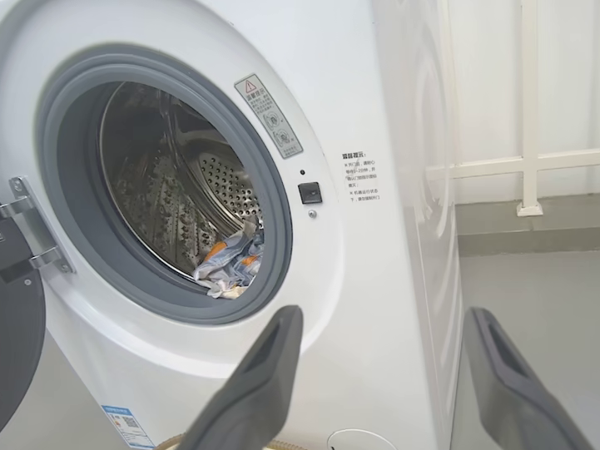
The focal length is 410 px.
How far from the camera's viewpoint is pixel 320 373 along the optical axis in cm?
48.8

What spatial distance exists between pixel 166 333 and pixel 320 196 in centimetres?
32.7

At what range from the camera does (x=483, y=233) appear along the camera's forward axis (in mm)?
1100

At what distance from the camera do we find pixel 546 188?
120.5 centimetres

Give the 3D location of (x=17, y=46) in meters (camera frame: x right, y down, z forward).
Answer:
(-0.288, -0.181, 0.492)

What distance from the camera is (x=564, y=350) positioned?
2.262 ft

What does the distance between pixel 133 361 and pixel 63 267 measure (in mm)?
159

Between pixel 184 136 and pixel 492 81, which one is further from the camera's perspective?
pixel 492 81

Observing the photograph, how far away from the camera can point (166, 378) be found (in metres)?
0.607

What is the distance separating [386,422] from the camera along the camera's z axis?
482 millimetres

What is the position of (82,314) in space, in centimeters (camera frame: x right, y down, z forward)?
(-30.6, 12.9, 62.0)

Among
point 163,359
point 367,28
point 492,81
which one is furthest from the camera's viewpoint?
point 492,81

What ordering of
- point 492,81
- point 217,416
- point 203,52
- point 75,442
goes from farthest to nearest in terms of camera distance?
point 492,81
point 75,442
point 203,52
point 217,416

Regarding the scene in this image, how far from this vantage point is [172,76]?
42.9 centimetres

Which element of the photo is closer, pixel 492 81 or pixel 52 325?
pixel 52 325

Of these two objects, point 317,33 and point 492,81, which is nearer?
point 317,33

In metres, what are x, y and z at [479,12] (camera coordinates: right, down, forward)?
(0.461, -0.550, 1.070)

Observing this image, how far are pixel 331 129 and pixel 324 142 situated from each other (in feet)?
0.043

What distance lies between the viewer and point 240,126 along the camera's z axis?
16.52 inches

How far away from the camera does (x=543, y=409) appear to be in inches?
2.50

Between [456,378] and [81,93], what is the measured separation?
2.169 ft

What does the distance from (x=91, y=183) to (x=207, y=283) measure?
195mm

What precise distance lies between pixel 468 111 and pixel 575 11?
339 mm
